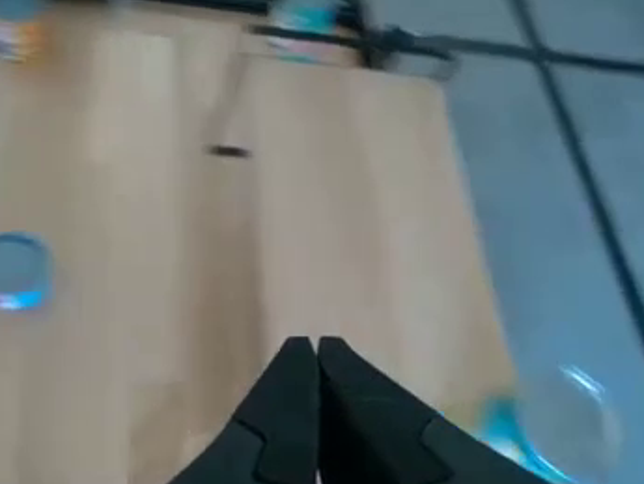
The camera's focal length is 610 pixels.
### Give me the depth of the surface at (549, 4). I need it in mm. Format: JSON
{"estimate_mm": 2645}

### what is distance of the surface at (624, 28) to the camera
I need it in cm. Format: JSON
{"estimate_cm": 272.9}

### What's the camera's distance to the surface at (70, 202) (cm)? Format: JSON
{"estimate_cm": 58.6}

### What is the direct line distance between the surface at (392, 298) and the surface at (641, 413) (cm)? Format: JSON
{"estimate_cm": 162.0}

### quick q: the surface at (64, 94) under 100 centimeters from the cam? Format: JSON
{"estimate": true}

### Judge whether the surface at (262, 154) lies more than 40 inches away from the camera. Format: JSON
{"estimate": false}

